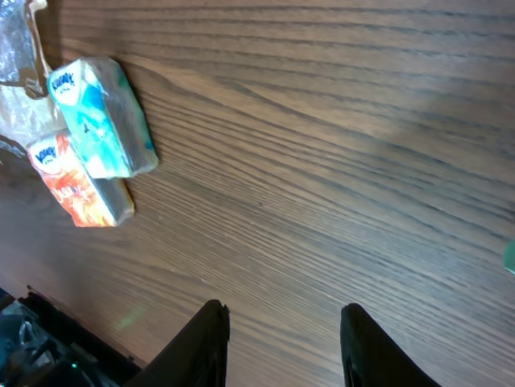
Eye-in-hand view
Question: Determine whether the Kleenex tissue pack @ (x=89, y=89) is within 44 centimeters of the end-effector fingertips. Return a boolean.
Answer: true

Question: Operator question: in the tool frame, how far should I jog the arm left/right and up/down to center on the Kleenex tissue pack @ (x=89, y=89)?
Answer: 12.0 centimeters left, 4.1 centimeters up

